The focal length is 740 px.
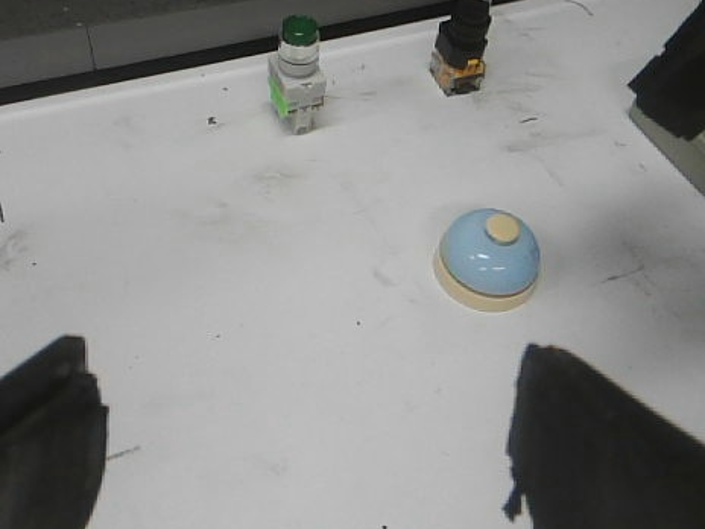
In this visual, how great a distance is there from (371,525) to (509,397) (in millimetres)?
107

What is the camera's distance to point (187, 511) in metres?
0.365

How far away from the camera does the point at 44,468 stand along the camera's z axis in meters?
0.090

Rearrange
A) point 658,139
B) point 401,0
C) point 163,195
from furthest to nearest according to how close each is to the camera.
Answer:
point 401,0
point 658,139
point 163,195

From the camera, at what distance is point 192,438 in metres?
0.386

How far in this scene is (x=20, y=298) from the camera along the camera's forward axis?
422 mm

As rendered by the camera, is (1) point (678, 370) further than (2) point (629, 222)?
No

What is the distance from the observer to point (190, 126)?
0.516 m

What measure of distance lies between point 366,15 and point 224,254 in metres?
0.260

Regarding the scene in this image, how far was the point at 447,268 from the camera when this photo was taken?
0.450 meters

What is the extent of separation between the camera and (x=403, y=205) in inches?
19.53

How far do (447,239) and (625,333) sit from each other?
0.388 feet

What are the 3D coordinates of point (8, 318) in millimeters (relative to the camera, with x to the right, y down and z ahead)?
(-193, 30, 413)

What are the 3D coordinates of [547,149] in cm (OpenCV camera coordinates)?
(14.1, -8.3, 54.3)

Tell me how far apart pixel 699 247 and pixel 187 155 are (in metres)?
0.345

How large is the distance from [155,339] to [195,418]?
0.175ft

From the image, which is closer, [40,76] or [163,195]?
[163,195]

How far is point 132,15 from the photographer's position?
0.494 m

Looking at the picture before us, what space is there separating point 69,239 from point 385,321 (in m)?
0.199

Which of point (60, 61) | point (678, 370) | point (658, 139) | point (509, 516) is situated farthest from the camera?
point (658, 139)

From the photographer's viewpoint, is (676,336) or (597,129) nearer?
(676,336)

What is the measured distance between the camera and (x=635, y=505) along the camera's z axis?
8.5 cm

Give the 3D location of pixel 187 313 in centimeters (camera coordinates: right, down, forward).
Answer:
(-9.5, 2.9, 42.9)
